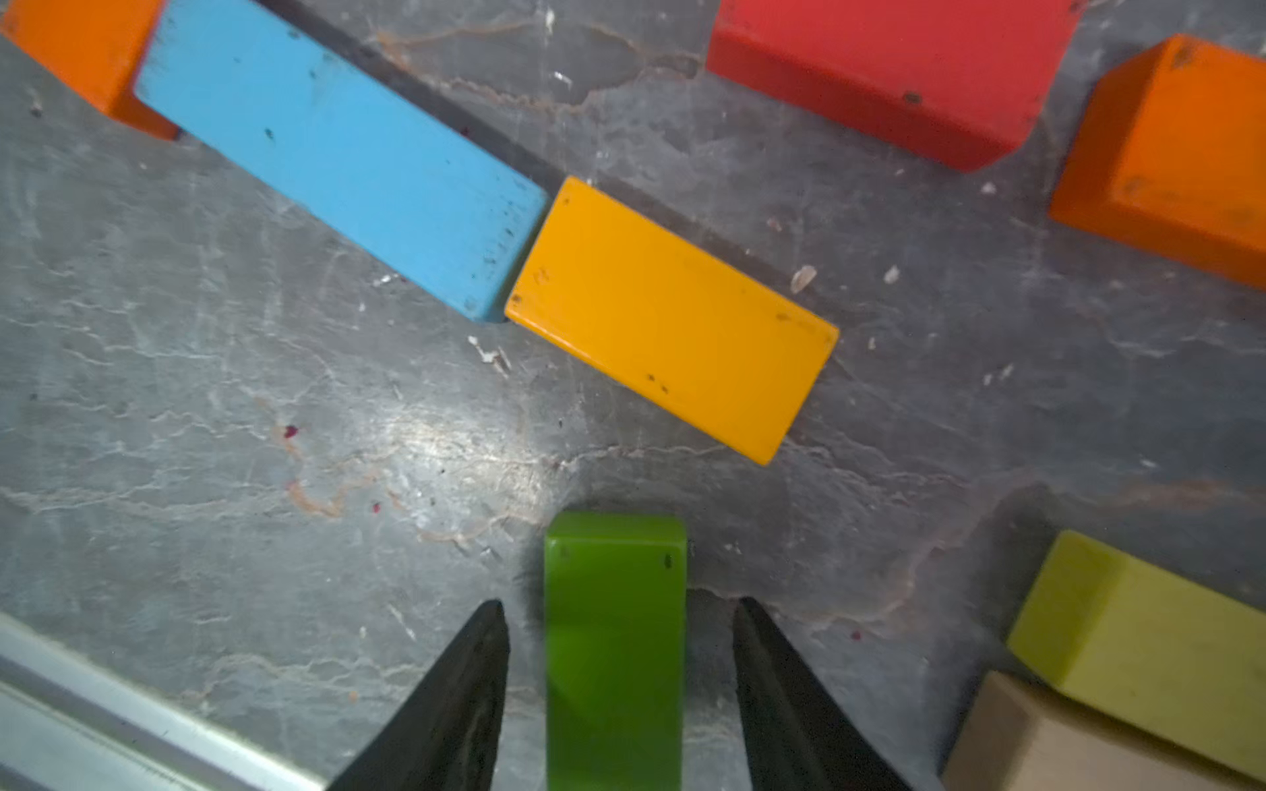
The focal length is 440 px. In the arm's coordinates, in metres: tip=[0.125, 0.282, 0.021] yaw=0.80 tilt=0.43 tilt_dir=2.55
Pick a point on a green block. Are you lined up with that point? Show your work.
Green block: pixel (617, 658)
Spot straight below the gripper: (624, 636)
Error right in the image ≈ -0.001 m
Error up in the image ≈ -0.003 m
Image right, in the arm's axes = (cos(yaw), sin(yaw)) = (cos(0.80), sin(0.80)) = (0.697, 0.717)
Image up, in the arm's axes = (-sin(yaw), cos(yaw)) = (-0.717, 0.697)
Move = error right · image right + error up · image up = -0.001 · (0.697, 0.717) + (-0.003) · (-0.717, 0.697) = (0.001, -0.003) m
New position = tip + move = (0.125, 0.282) + (0.001, -0.003) = (0.126, 0.279) m
Distance to move = √(0.001² + (-0.003)²) = 0.003 m
Lined up (within 0.02 m)? 0.003 < 0.02, so yes
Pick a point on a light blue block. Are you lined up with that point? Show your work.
Light blue block: pixel (344, 150)
Spot straight below the gripper: (624, 636)
Error right in the image ≈ -0.057 m
Error up in the image ≈ 0.094 m
Image right, in the arm's axes = (cos(yaw), sin(yaw)) = (cos(0.80), sin(0.80)) = (0.697, 0.717)
Image up, in the arm's axes = (-sin(yaw), cos(yaw)) = (-0.717, 0.697)
Move = error right · image right + error up · image up = -0.057 · (0.697, 0.717) + 0.094 · (-0.717, 0.697) = (-0.107, 0.025) m
New position = tip + move = (0.125, 0.282) + (-0.107, 0.025) = (0.018, 0.307) m
Distance to move = √((-0.107)² + 0.025²) = 0.110 m
Lined up (within 0.02 m)? 0.110 ≥ 0.02, so no
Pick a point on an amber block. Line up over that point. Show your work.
Amber block: pixel (670, 318)
Spot straight below the gripper: (624, 636)
Error right in the image ≈ 0.009 m
Error up in the image ≈ 0.063 m
Image right, in the arm's axes = (cos(yaw), sin(yaw)) = (cos(0.80), sin(0.80)) = (0.697, 0.717)
Image up, in the arm's axes = (-sin(yaw), cos(yaw)) = (-0.717, 0.697)
Move = error right · image right + error up · image up = 0.009 · (0.697, 0.717) + 0.063 · (-0.717, 0.697) = (-0.039, 0.050) m
New position = tip + move = (0.125, 0.282) + (-0.039, 0.050) = (0.086, 0.332) m
Distance to move = √((-0.039)² + 0.050²) = 0.063 m
Lined up before the move (within 0.02 m)? 0.063 ≥ 0.02, so no
